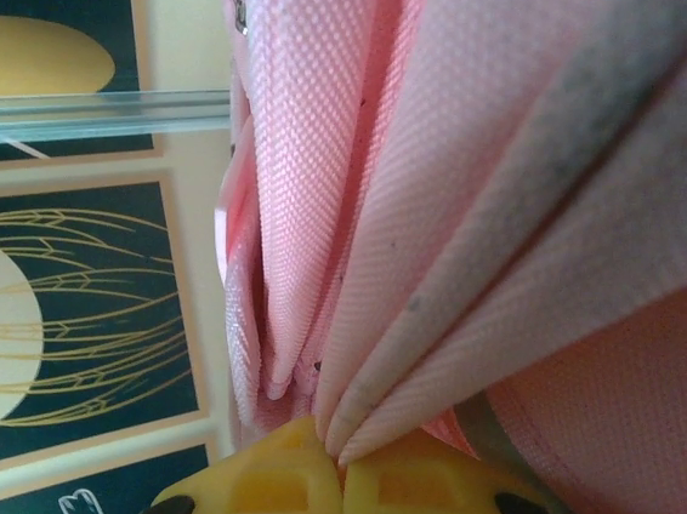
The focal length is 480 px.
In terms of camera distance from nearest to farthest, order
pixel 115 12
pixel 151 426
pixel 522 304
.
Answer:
pixel 522 304, pixel 115 12, pixel 151 426

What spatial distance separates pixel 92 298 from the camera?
583 millimetres

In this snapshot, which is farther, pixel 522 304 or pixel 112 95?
pixel 112 95

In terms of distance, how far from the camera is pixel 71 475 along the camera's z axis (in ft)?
1.788

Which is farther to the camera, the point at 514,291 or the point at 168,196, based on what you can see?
the point at 168,196

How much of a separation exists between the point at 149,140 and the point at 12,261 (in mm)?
225

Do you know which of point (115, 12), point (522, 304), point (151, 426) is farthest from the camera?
point (151, 426)

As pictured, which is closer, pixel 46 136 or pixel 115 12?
pixel 115 12

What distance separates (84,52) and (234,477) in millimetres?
569

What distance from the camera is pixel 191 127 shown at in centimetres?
64.1

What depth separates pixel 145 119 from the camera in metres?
0.618

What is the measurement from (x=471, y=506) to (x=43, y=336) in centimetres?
62.5

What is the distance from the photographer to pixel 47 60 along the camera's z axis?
1.654 ft

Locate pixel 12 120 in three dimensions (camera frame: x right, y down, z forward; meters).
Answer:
(-0.397, -0.164, 0.563)

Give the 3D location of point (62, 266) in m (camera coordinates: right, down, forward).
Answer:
(-0.346, 0.011, 0.577)

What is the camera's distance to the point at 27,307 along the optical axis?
0.558 metres

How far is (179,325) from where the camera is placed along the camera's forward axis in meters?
0.609

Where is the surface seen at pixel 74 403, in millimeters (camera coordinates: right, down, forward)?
(-323, 176, 558)

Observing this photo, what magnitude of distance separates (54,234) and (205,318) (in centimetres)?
21.2

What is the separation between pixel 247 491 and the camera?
0.070 m

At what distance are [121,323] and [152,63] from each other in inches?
12.41

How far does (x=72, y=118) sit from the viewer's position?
585 mm

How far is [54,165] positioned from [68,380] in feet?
0.876
